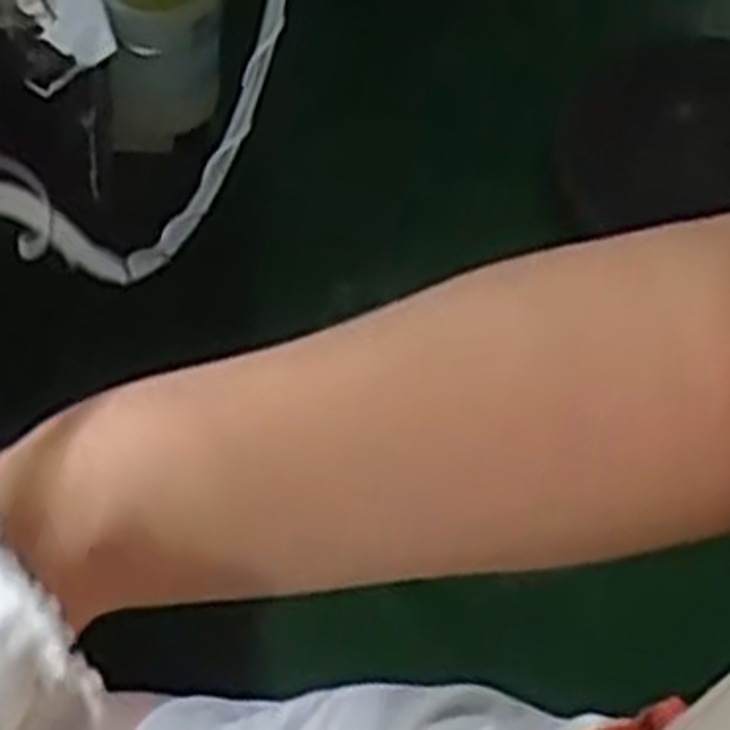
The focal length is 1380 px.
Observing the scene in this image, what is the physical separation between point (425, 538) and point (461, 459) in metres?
0.02

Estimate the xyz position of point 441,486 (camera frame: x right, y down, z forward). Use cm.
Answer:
(1.7, 2.8, 32.8)

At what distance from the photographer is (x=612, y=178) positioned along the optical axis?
1720 mm

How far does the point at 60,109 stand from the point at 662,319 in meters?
0.54

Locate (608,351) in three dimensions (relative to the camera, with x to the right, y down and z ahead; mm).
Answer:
(57, -4, 336)

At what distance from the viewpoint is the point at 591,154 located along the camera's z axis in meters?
1.69

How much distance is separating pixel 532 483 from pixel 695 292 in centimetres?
6.4

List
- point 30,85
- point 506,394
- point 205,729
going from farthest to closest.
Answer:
1. point 30,85
2. point 205,729
3. point 506,394

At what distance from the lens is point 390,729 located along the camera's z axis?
574 mm

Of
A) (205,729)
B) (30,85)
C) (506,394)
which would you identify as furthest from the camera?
(30,85)

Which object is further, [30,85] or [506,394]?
[30,85]

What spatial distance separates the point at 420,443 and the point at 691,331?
74 millimetres

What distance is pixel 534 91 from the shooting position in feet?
5.37

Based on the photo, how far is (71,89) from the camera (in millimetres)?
798

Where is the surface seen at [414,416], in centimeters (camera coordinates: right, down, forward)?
(1.1, 1.2, 32.1)

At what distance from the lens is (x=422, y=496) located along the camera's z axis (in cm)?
32.7

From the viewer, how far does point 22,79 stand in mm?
782

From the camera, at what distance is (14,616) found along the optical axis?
9.42 inches

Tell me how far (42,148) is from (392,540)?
0.57 meters

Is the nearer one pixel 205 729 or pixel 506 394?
pixel 506 394

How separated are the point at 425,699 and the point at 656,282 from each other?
0.982 feet

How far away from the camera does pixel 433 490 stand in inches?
12.91
